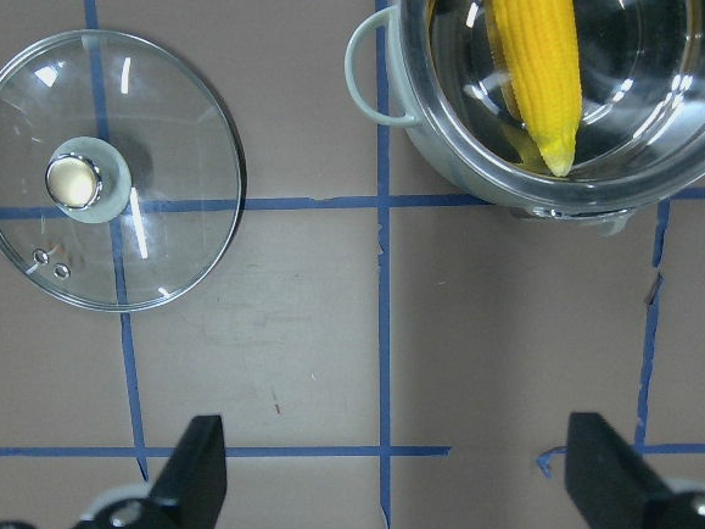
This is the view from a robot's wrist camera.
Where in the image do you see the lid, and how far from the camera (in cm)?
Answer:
(162, 232), 50.3 centimeters
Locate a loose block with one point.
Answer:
no loose block visible
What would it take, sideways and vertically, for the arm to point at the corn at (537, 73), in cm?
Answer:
10.5 centimeters to the right, 13.4 centimeters up
